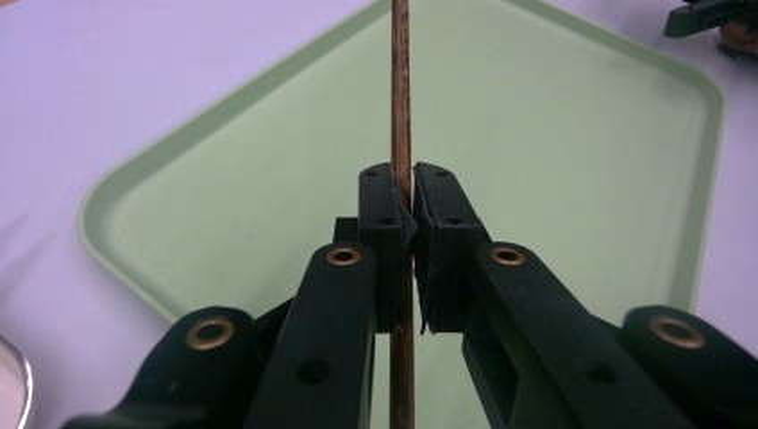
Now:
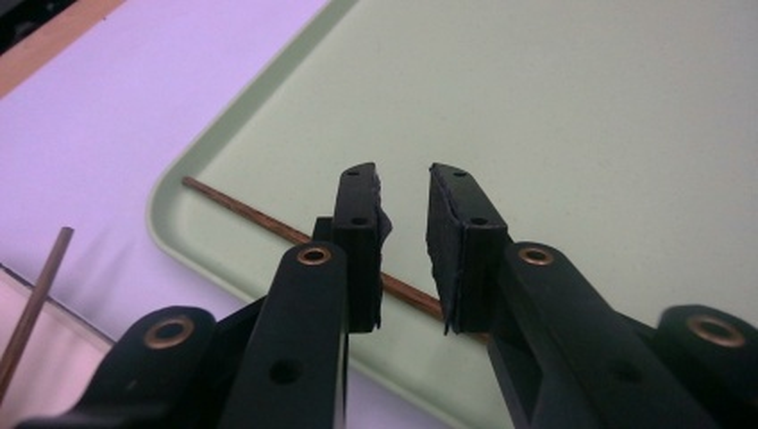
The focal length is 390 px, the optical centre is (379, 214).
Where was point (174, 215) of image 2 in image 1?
[108, 218]
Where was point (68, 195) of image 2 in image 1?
out of view
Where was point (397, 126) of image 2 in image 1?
[351, 177]
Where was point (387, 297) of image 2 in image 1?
hidden
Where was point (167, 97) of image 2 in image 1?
[124, 90]
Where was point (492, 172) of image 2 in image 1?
hidden
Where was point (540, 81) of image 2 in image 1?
[481, 166]
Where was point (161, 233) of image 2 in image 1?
[91, 236]
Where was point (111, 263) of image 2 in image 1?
[22, 256]
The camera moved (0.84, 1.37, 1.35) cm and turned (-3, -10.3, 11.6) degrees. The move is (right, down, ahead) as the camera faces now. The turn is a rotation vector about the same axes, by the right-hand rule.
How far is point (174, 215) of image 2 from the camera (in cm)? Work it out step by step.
Match in image 1: (108, 218)
Lens distortion: small
Without the rotation = (108, 218) rotated by (3, 10.3, -11.6) degrees = (205, 241)
Disparity in x = 205 - 174 = 31 px
Pixels from centre = 205 - 379 = -174 px
Depth = (focal length * move right - pixels from centre * move ahead) / disparity = (390 * 0.84 - (-174) * 1.35) / 31 = (327.6 - (-234.9)) / 31 = 562.5 / 31 = 18.1 cm
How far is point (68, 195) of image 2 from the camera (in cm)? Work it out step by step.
Match in image 1: out of view, so can't triangulate
Depth by eye ≈ 21.1 cm
